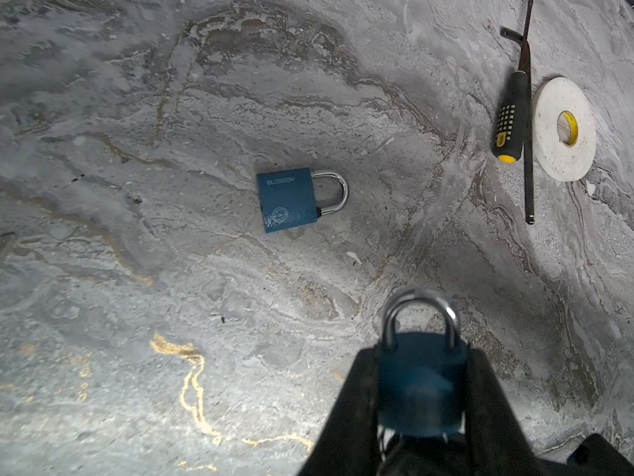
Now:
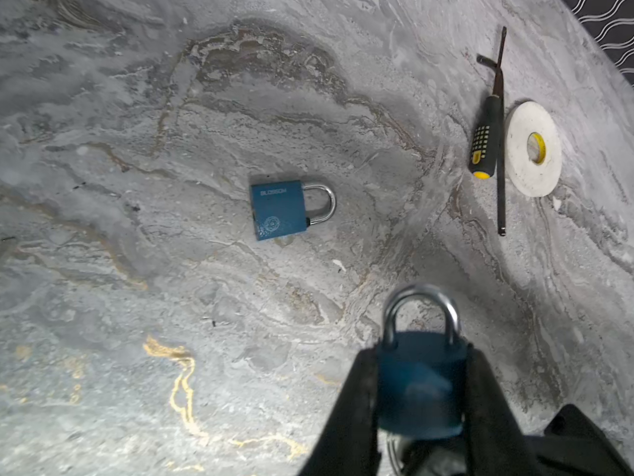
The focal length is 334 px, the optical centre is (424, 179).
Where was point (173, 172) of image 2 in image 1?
[175, 162]
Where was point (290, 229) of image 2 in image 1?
[300, 220]
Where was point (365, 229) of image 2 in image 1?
[381, 218]
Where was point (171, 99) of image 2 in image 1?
[170, 85]
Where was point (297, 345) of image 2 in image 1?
[311, 342]
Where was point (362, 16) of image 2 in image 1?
out of view
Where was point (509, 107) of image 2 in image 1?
[536, 84]
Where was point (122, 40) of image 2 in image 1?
[116, 22]
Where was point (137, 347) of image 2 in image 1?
[145, 345]
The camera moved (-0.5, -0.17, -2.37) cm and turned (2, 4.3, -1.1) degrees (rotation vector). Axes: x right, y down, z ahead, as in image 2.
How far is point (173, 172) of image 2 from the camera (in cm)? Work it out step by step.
Match in image 1: (175, 162)
Lens distortion: small
With the camera's turn undone = (175, 162) rotated by (-2, -4.3, 1.1) degrees = (134, 168)
Disparity in x = 134 - 173 = -39 px
Pixels from centre = 134 - 424 = -290 px
Depth = (focal length * move right - pixels from centre * move ahead) / disparity = (334 * (-0.5) - (-290) * (-2.37)) / (-39) = (-167 - 687.3) / (-39) = -854.3 / (-39) = 21.9 cm
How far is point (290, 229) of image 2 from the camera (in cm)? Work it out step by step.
Match in image 1: (300, 220)
Lens distortion: small
With the camera's turn undone = (300, 220) rotated by (-2, -4.3, 1.1) degrees = (269, 231)
Disparity in x = 269 - 290 = -21 px
Pixels from centre = 269 - 424 = -155 px
Depth = (focal length * move right - pixels from centre * move ahead) / disparity = (334 * (-0.5) - (-155) * (-2.37)) / (-21) = (-167 - 367.35) / (-21) = -534.35 / (-21) = 25.4 cm
